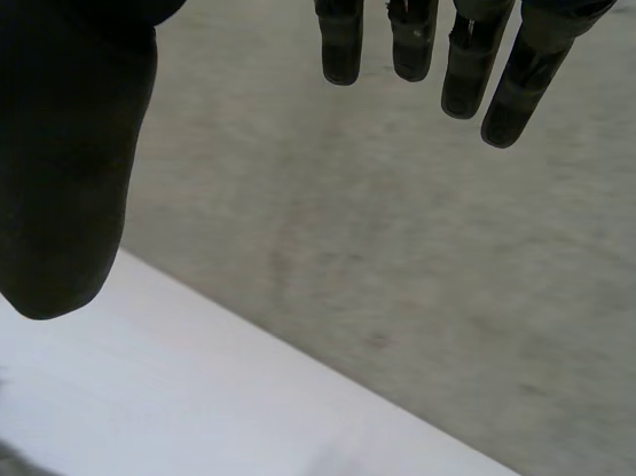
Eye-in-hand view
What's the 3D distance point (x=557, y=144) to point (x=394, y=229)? 8.9 in
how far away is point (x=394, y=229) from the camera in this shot 24.6 in
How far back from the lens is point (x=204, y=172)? 29.0 in
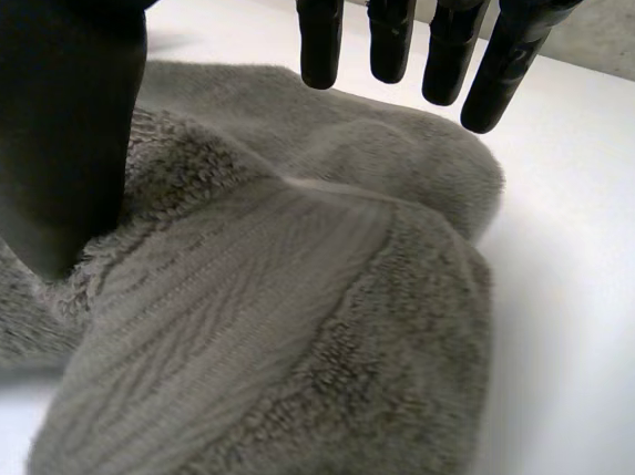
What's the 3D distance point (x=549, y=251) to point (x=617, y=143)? 7.2 in
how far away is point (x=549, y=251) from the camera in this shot 11.7 in
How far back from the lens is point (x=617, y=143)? 15.8 in
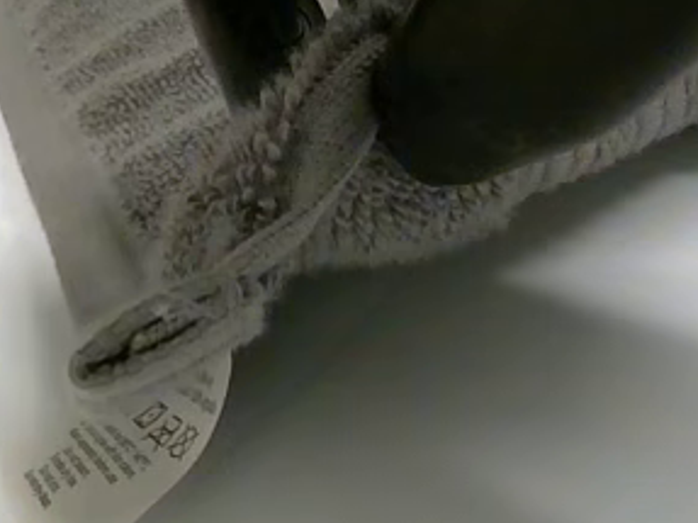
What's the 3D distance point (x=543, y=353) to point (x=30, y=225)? 5.6 in
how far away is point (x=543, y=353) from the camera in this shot 5.8 in
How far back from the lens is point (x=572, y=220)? 6.5 in
